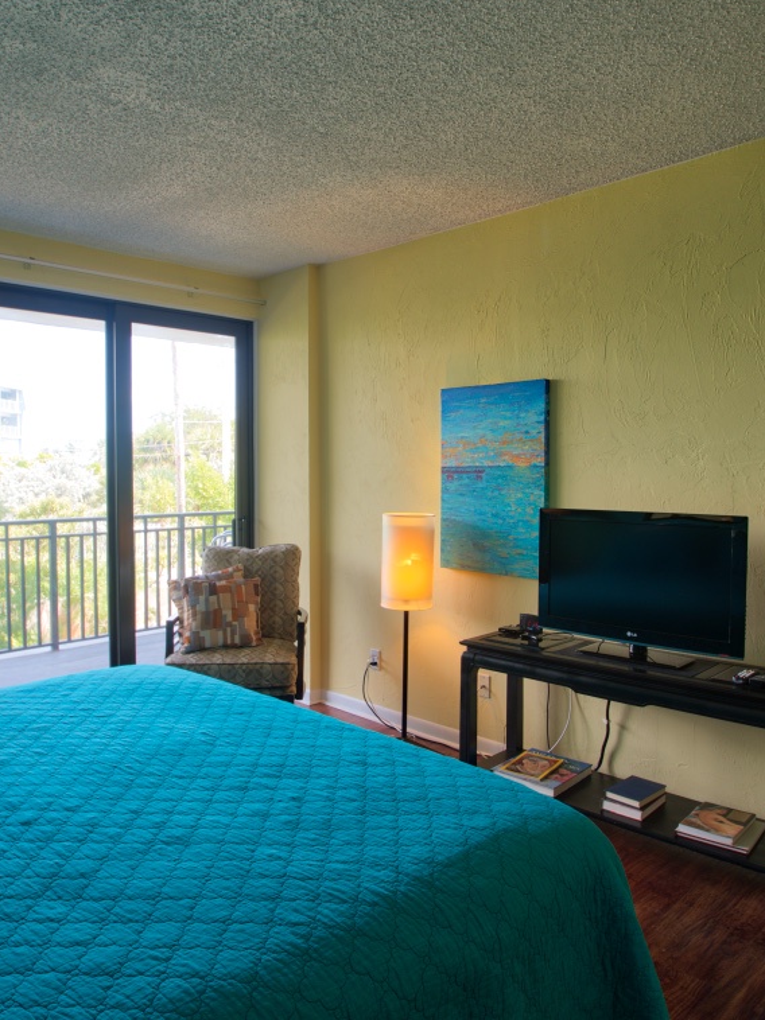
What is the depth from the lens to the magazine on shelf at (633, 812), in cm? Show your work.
Opposite edges: (601, 806), (664, 803)
Actual size across the view ≈ 22.5 cm
Size in pixels = √((664 − 601)² + (806 − 803)²) = 63 px
Focal length ≈ 780 px
Depth = focal length × actual size ÷ size in pixels = 780 × 22.5 ÷ 63 = 278.6 cm
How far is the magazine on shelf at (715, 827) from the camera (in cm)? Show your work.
Opposite edges: (675, 833), (755, 816)
Actual size across the view ≈ 27.4 cm
Size in pixels = √((755 − 675)² + (833 − 816)²) = 82 px
Depth = focal length × actual size ÷ size in pixels = 780 × 27.4 ÷ 82 = 260.6 cm
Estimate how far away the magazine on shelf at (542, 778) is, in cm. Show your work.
Opposite edges: (492, 770), (593, 769)
Actual size across the view ≈ 38.9 cm
Size in pixels = √((593 − 492)² + (770 − 769)²) = 101 px
Depth = focal length × actual size ÷ size in pixels = 780 × 38.9 ÷ 101 = 300.4 cm
